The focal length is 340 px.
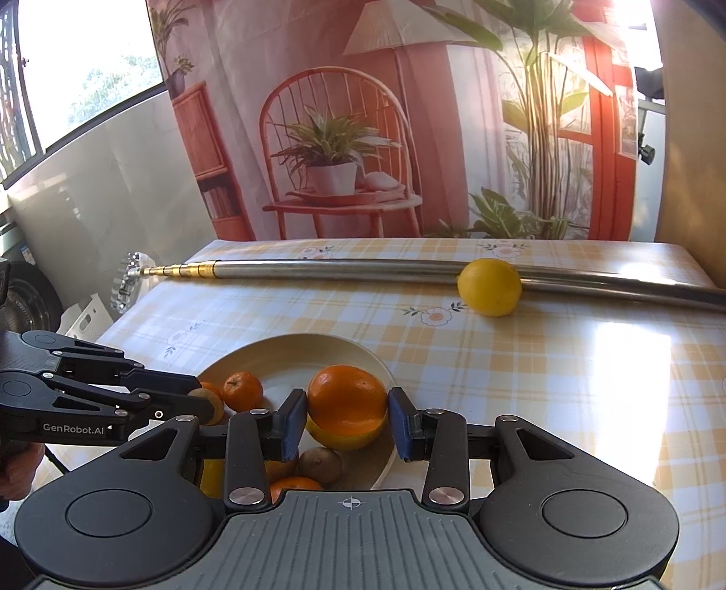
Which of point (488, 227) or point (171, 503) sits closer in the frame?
point (171, 503)

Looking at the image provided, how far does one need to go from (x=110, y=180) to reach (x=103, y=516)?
1.490m

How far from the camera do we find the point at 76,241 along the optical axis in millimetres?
1096

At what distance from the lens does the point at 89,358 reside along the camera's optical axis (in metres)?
0.183

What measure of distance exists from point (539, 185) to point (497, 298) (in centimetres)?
47.3

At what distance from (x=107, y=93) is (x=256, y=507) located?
3.037 meters

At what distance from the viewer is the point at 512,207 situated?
2.128 feet

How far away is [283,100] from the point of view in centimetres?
70.5

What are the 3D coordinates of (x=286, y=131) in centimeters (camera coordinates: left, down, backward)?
(15.7, -47.3, -76.0)

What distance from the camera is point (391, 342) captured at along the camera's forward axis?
31.7 centimetres

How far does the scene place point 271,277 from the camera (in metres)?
0.465

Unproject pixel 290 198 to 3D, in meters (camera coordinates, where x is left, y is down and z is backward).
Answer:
(0.162, -0.332, -0.898)

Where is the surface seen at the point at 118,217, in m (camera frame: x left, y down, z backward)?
(0.963, -0.418, -1.137)

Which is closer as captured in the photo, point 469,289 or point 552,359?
point 552,359

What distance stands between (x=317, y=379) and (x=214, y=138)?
0.980 meters

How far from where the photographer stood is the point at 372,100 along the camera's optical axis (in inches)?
24.82

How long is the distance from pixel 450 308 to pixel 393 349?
0.262ft

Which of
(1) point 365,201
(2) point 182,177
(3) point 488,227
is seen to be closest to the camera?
(3) point 488,227

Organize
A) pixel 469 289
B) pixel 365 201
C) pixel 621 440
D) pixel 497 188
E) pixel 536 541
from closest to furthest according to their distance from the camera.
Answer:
1. pixel 536 541
2. pixel 621 440
3. pixel 469 289
4. pixel 497 188
5. pixel 365 201

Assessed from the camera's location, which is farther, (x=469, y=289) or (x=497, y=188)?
(x=497, y=188)

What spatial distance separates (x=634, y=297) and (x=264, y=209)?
3.058ft

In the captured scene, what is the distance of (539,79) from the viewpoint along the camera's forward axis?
0.444 metres

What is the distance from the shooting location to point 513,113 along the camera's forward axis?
52.3 cm
